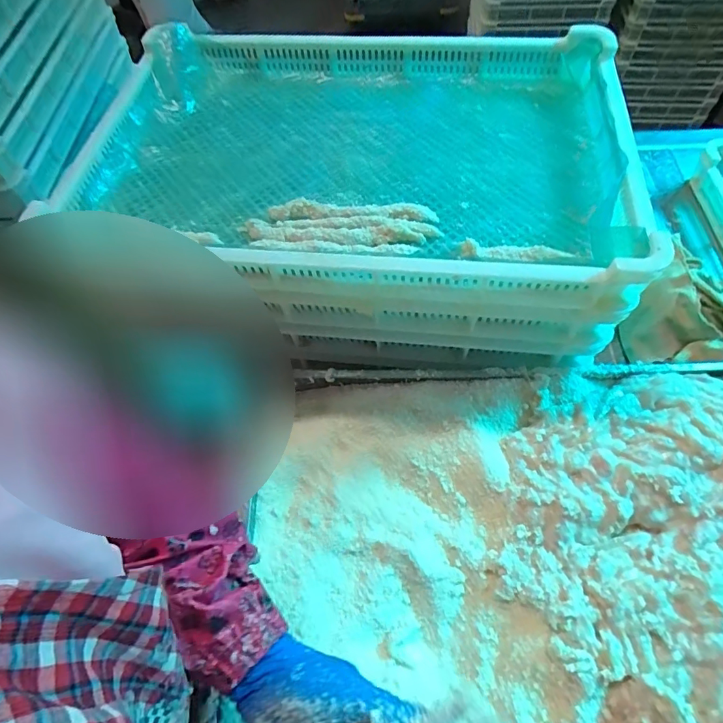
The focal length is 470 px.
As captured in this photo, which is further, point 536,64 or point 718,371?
point 536,64

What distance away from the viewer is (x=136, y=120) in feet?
1.988

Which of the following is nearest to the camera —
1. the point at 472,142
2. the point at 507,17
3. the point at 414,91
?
the point at 472,142

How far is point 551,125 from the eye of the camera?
0.553 m

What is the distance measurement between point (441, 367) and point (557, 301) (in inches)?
5.78

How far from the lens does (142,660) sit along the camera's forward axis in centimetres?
25.4

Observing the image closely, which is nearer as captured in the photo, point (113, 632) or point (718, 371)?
point (113, 632)

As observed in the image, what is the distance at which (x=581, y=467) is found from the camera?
0.453 meters

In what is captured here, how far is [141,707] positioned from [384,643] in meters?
0.228

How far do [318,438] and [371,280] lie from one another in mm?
179

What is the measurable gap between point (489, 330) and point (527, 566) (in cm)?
22.9

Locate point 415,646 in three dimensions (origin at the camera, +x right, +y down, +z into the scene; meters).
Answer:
(0.050, 0.260, 0.426)

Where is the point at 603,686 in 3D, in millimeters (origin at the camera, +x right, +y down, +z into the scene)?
(192, 258, 372)

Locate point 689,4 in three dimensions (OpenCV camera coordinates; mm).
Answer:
(962, -1046, 1373)

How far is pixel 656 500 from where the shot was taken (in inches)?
16.69

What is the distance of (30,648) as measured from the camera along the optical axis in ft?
0.636

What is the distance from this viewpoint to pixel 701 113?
1640 millimetres

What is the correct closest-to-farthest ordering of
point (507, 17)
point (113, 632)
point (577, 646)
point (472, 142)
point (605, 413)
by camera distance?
1. point (113, 632)
2. point (577, 646)
3. point (605, 413)
4. point (472, 142)
5. point (507, 17)

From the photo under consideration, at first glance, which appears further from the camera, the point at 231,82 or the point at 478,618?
the point at 231,82

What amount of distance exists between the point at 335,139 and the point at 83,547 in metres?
0.505

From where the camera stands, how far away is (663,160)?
799 millimetres

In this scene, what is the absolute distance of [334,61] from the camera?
2.027 ft

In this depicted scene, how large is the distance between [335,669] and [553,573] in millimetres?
223
